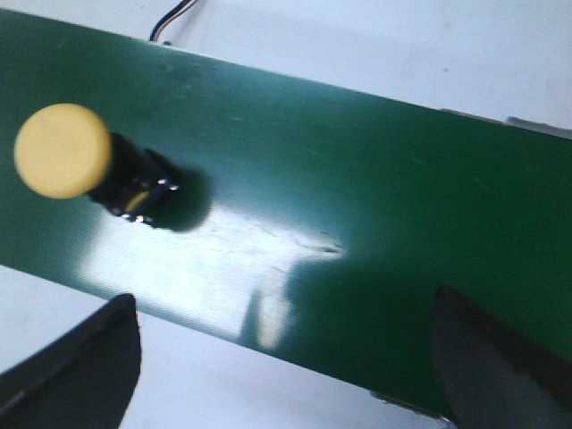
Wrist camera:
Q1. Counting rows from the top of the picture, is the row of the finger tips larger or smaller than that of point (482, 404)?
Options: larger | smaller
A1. smaller

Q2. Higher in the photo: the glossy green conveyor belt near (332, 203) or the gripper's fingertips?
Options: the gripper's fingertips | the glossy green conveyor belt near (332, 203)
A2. the glossy green conveyor belt near (332, 203)

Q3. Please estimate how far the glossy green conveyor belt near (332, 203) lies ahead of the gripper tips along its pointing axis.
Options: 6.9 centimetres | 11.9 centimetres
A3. 11.9 centimetres

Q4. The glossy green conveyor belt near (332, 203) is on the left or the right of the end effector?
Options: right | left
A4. right

